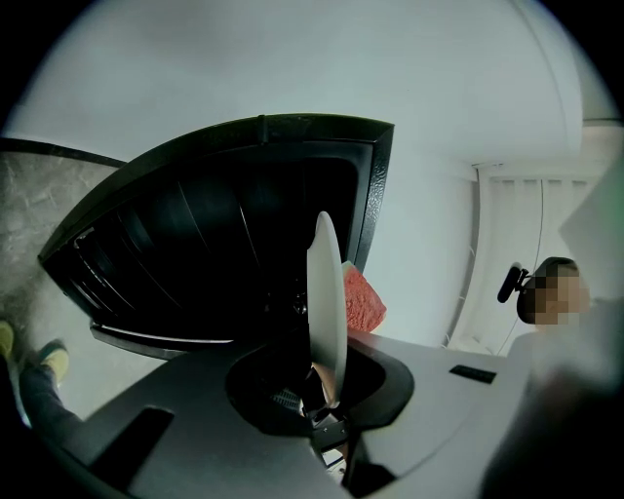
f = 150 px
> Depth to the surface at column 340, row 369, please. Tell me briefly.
Looks like 63 mm.
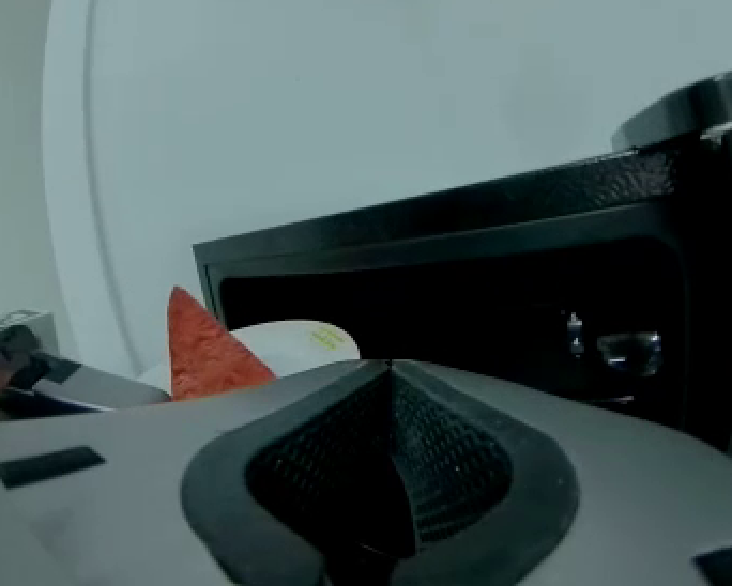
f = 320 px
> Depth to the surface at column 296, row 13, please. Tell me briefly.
Looks like 628 mm.
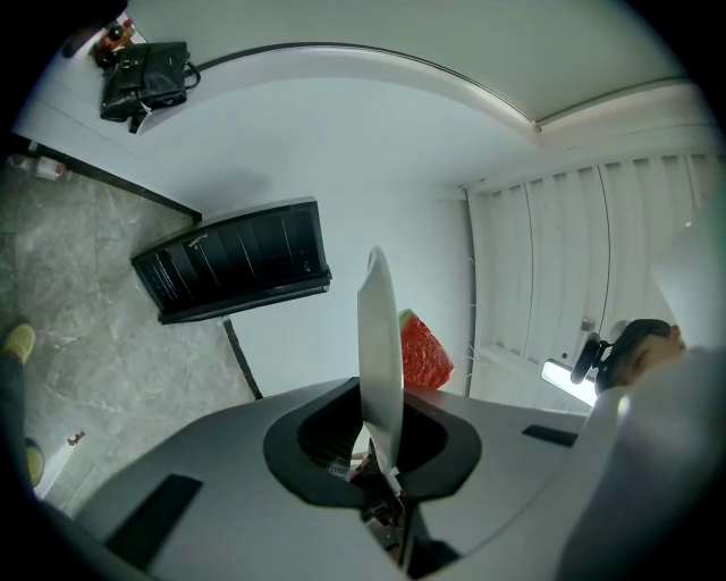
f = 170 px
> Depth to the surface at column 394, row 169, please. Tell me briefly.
Looks like 1173 mm.
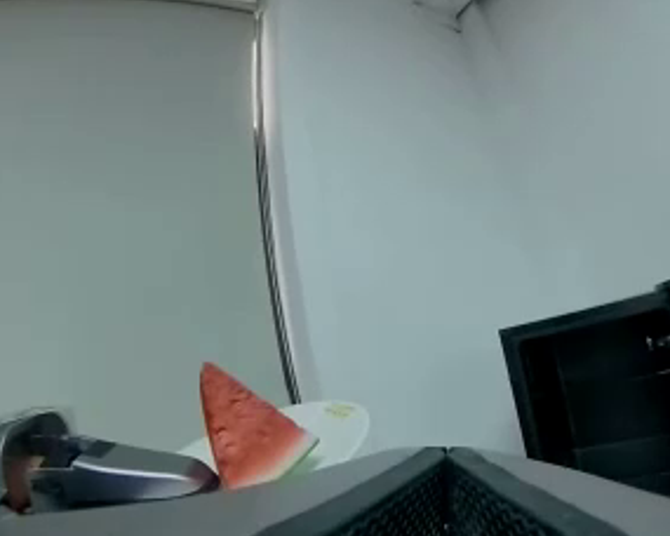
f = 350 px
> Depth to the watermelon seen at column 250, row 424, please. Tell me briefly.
Looks like 182 mm.
